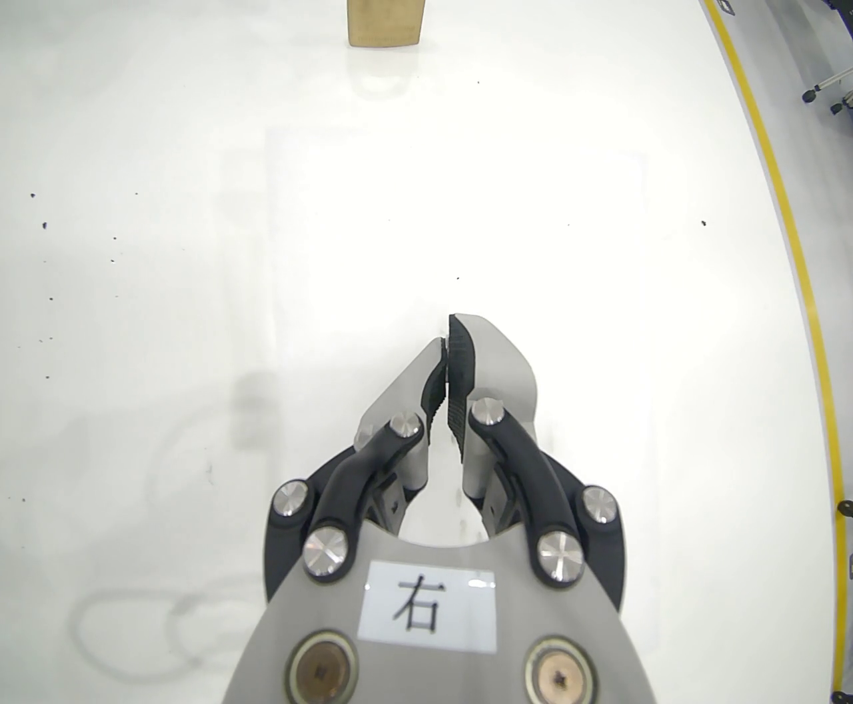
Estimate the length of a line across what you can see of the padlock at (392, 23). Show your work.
True size ≈ 4.3 cm
Edge pixels: (347, 23), (421, 23)
Size in the image = 421 - 347 = 74 px
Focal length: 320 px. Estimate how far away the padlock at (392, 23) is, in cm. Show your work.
Distance from the camera = focal length * true size / size in the image = 320 * 4.3 / 74 = 18.6 cm
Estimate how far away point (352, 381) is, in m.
0.16
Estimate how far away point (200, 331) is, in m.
0.15
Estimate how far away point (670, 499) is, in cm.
18.0
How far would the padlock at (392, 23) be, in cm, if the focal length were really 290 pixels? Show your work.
Distance from the camera = focal length * true size / size in the image = 290 * 4.3 / 74 = 16.9 cm
